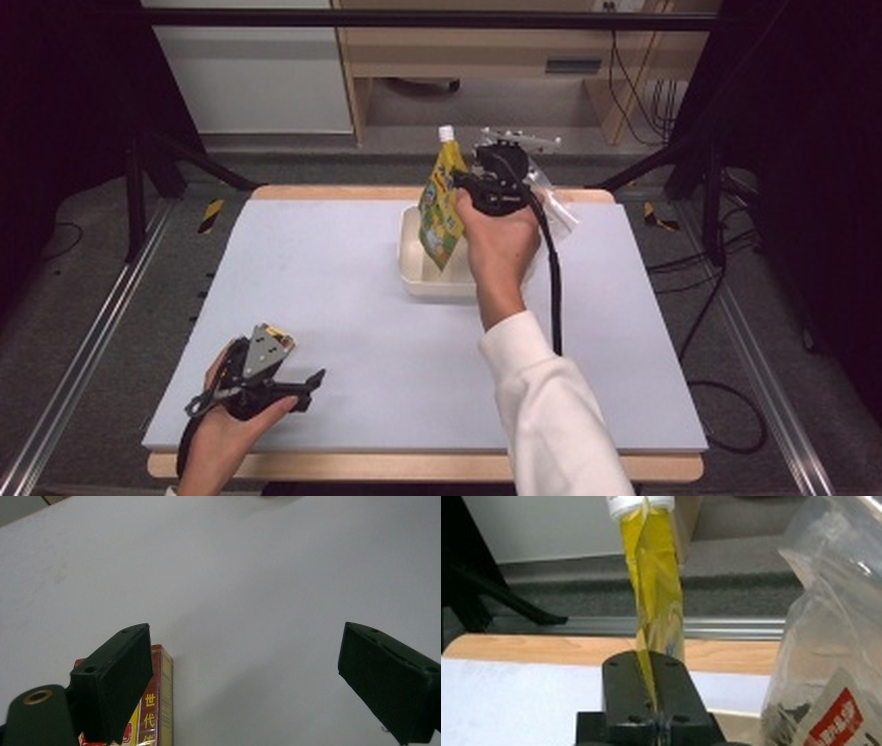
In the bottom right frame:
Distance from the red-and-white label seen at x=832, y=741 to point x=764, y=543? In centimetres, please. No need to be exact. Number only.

148

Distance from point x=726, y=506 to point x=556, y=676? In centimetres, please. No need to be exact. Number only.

148

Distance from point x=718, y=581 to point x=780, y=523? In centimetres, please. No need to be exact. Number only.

35

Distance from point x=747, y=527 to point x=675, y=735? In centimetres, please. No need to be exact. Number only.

168

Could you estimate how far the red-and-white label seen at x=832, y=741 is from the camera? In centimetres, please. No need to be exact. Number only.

18

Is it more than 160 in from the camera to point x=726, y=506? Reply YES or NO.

NO.

